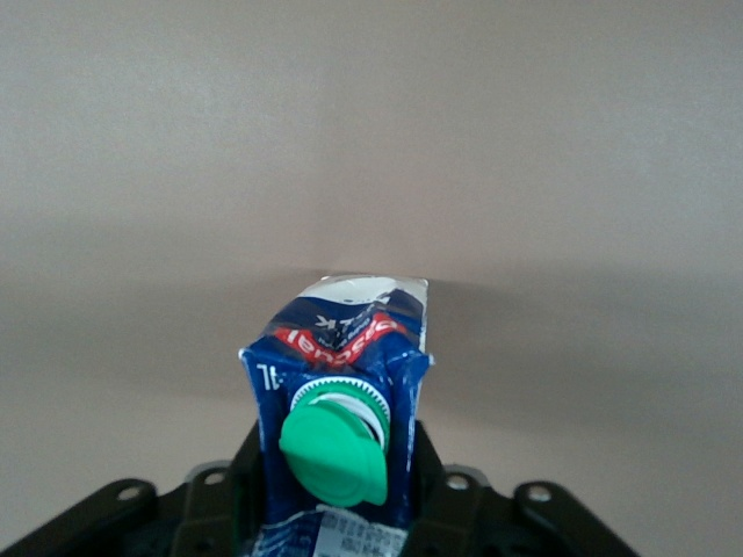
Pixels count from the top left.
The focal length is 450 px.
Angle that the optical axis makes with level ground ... 77°
